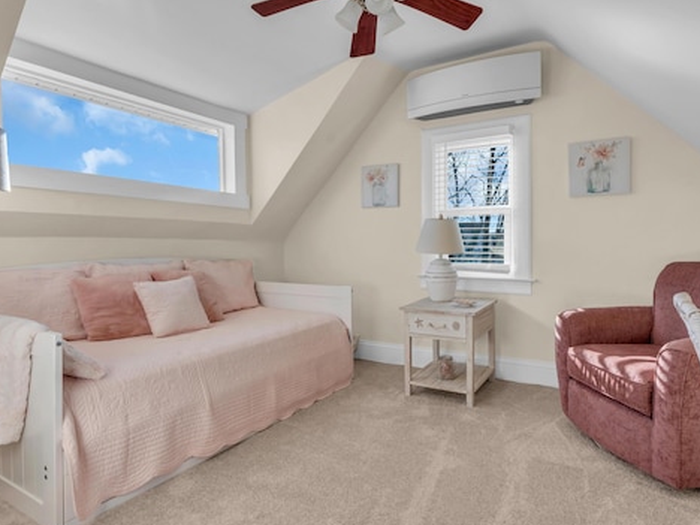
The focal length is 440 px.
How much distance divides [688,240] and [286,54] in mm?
2781

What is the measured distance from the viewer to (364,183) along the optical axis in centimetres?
372

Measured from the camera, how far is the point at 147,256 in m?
3.25

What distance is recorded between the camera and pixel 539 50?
9.69 ft

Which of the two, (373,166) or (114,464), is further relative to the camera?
(373,166)

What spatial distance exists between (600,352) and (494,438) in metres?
0.69

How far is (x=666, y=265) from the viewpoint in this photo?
8.48ft

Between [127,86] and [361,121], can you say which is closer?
[127,86]

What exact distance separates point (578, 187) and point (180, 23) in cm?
261

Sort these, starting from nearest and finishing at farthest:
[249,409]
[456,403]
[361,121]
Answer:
[249,409], [456,403], [361,121]

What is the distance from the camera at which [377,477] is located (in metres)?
1.93

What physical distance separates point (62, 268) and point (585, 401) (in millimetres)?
2989

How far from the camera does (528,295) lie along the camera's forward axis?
309cm

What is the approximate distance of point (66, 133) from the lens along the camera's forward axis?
8.84 ft

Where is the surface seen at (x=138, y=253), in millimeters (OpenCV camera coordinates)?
(-1477, -65, 3199)

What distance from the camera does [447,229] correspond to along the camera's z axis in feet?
9.61

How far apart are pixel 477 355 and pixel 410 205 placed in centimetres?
126

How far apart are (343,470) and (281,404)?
2.22ft

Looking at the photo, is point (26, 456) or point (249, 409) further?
point (249, 409)

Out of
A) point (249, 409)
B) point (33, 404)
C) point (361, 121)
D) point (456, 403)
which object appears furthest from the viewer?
point (361, 121)

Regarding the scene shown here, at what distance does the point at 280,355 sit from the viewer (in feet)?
8.54

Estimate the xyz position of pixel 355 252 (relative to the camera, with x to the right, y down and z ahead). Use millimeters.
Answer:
(54, -93, 3828)

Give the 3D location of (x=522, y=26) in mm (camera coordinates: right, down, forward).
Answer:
(1086, -1480, 2703)
